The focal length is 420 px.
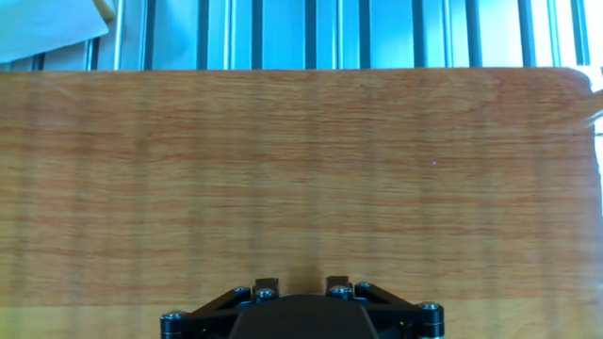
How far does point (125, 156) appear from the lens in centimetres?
30.2

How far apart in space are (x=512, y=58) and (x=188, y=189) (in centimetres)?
25.4

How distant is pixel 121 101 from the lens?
0.308 metres

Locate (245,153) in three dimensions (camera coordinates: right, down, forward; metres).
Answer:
(-0.043, -0.015, 0.303)

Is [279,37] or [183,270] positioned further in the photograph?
[279,37]

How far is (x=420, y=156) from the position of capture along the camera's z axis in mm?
304

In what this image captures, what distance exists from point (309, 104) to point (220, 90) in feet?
0.214

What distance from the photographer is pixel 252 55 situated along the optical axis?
316 millimetres

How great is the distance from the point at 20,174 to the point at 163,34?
0.143 m

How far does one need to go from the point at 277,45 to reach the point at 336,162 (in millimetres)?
99

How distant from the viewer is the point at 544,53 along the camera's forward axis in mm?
317

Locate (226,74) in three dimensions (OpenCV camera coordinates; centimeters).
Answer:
(-5.7, -7.3, 31.1)

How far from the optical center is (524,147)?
305mm

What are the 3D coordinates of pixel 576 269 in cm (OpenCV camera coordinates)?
(18.6, 6.5, 29.3)

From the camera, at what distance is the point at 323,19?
1.051 ft

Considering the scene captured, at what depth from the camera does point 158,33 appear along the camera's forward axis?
31.9 cm

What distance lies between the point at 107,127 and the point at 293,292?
17.6 centimetres

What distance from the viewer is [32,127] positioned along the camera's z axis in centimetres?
30.5

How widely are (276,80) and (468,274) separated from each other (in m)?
0.192
